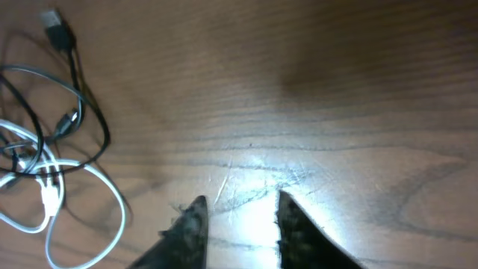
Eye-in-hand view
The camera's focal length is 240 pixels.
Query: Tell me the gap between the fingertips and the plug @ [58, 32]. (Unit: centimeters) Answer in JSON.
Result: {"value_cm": 19.9}
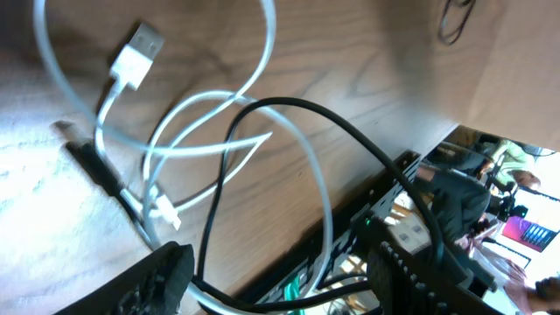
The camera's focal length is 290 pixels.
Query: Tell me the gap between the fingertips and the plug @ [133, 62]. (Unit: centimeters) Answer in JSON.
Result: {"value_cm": 11.4}
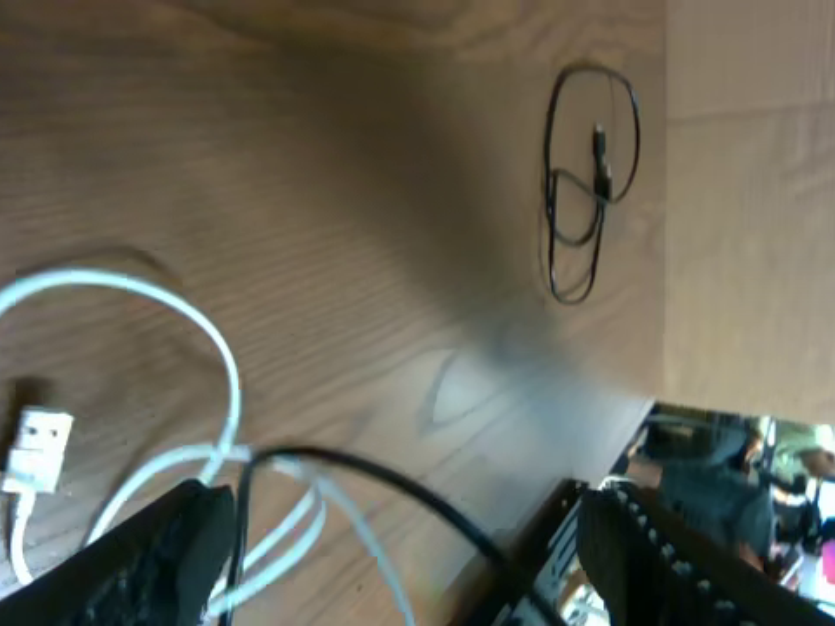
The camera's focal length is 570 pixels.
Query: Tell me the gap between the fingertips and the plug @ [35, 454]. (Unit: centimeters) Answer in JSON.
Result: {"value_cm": 14.5}
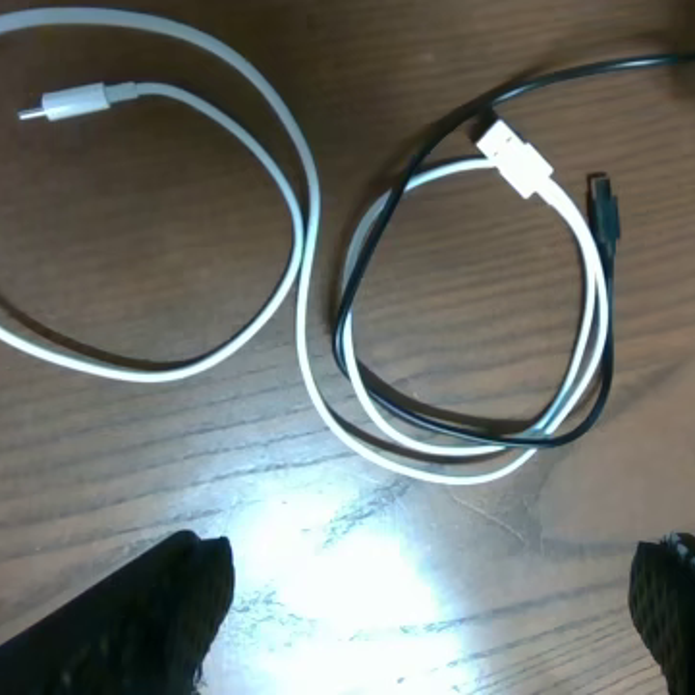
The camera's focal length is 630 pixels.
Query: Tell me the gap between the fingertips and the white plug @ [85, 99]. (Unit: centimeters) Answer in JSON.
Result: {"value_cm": 16.7}
